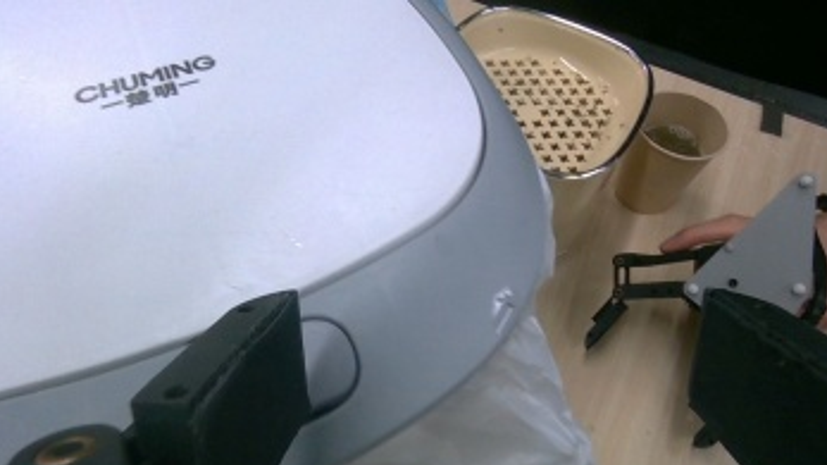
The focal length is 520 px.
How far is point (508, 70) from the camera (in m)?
0.377
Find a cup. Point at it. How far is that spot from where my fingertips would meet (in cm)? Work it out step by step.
Where the fingertips would meet: at (492, 320), depth ≈ 11.4 cm
Cup: at (680, 137), depth ≈ 42.9 cm
Forward = object depth − fingertip depth = 42.9 − 11.4 = 31.5 cm
Right of the fingertips ≈ 18.4 cm
Down from the fingertips ≈ -13.2 cm
Total distance = √(forward² + right² + down²) = √(31.5² + 18.4² + (-13.2)²) = 38.8 cm
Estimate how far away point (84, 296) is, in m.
0.115
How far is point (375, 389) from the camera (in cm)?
11.3
